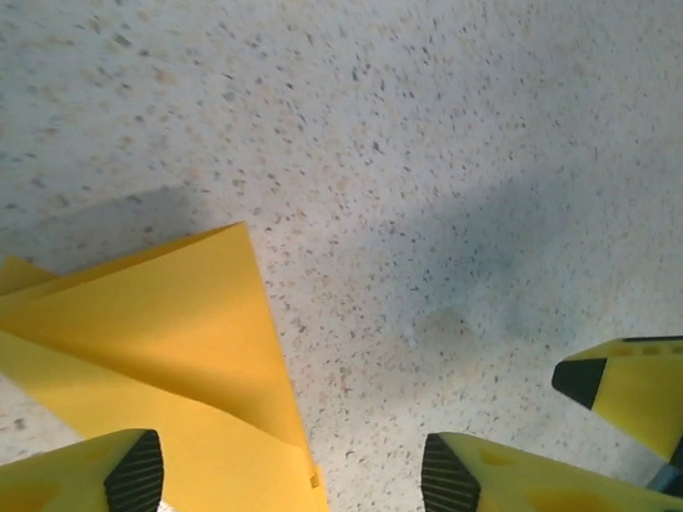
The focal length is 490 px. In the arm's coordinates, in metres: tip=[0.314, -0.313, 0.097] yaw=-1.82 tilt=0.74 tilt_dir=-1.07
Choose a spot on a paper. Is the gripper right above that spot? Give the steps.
Paper: pixel (155, 338)
Where the gripper would land: (159, 380)
Offset right in the image: about -0.002 m
Offset up in the image: about 0.014 m
Image right, in the arm's axes = (cos(yaw), sin(yaw)) = (cos(-1.82), sin(-1.82)) = (-0.247, -0.969)
Image up, in the arm's axes = (-sin(yaw), cos(yaw)) = (0.969, -0.247)
Move = offset right * image right + offset up * image up = -0.002 * (-0.247, -0.969) + 0.014 * (0.969, -0.247) = (0.014, -0.002) m
Target = tip + move = (0.314, -0.313) + (0.014, -0.002) = (0.328, -0.315) m
Distance to move = sqrt(0.014^2 + (-0.002)^2) = 0.014 m
Lined up (within 0.02 m)? 0.014 < 0.02, so yes
